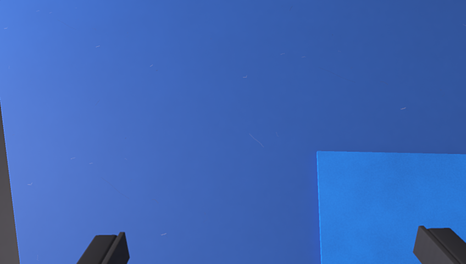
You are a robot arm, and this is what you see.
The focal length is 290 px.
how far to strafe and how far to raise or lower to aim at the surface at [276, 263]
1.2 centimeters right and 6.1 centimeters down should do it.

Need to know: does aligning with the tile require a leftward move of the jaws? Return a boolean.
false

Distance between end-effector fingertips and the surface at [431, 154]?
I'd put it at 14.2 centimeters.

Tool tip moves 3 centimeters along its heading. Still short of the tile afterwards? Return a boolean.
true

